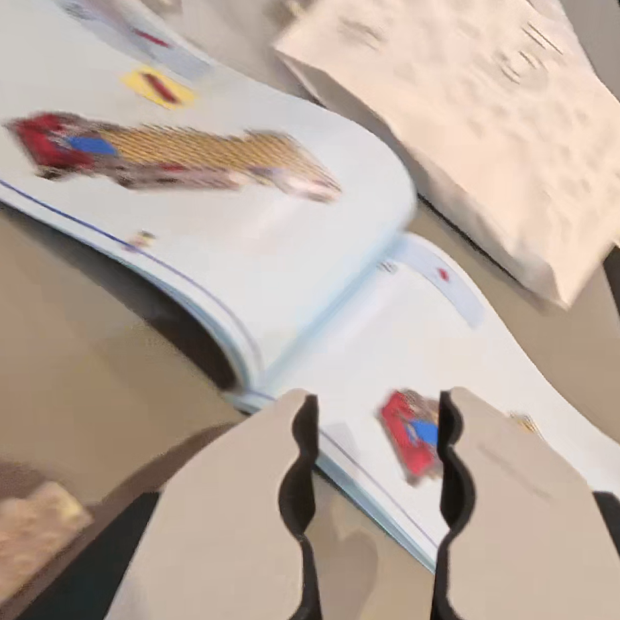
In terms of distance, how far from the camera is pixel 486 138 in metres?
0.28

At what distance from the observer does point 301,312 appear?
196mm

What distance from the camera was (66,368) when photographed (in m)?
0.18

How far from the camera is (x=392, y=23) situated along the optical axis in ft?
0.99

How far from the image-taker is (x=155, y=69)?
0.865 ft

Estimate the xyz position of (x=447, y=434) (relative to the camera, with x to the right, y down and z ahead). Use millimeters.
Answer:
(32, 29, 118)

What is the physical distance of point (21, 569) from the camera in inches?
5.64

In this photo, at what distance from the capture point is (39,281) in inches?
7.77

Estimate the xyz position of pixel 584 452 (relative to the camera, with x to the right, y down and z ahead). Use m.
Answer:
(0.139, 0.071, 0.249)

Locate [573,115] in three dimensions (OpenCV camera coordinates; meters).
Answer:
(0.139, -0.098, 0.296)

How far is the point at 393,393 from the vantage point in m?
0.21

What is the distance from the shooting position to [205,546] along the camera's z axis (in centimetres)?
7.9
